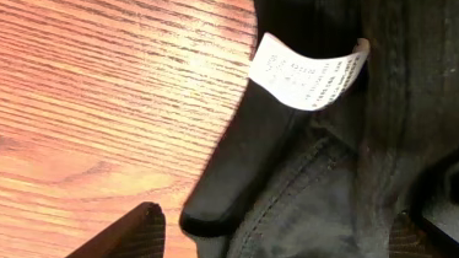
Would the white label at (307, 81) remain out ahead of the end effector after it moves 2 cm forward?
Yes.
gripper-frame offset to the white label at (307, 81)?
Right: 0.9 cm, up: 2.2 cm, forward: 3.2 cm.
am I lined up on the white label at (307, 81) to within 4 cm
Yes.
